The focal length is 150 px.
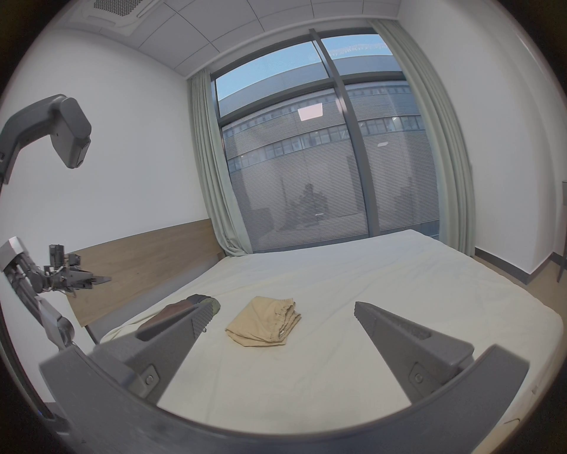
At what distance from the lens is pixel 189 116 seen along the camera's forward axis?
1.494 metres

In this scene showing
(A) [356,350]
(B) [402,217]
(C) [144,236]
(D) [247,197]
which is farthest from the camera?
(D) [247,197]

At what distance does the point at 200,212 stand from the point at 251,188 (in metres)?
0.616

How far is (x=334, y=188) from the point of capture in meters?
1.441

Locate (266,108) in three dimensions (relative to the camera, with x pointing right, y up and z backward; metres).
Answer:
(-0.180, 1.329, -1.458)

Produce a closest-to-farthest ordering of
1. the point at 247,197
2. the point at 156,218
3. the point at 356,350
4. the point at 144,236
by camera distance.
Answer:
the point at 356,350
the point at 144,236
the point at 156,218
the point at 247,197

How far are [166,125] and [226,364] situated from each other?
2.001 metres

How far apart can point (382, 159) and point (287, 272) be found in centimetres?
128.7

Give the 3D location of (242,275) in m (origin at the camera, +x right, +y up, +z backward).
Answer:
(-0.289, -0.349, -1.062)

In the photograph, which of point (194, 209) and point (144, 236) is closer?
point (144, 236)

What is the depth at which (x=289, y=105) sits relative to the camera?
4.564 feet

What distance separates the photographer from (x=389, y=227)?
1250mm

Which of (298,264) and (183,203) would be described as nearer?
(298,264)

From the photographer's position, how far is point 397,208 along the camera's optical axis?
3.951ft

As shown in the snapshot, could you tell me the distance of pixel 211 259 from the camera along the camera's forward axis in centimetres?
147.0

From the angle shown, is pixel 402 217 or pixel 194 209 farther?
pixel 194 209

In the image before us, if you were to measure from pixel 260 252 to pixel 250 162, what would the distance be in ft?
3.356

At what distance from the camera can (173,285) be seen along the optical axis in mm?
1016

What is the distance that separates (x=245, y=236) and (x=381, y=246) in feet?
4.230

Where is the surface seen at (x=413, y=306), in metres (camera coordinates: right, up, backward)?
(0.459, -0.278, -0.395)

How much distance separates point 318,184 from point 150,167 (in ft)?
5.156

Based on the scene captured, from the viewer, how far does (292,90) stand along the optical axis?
128.8cm

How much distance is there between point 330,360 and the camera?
1.074 ft
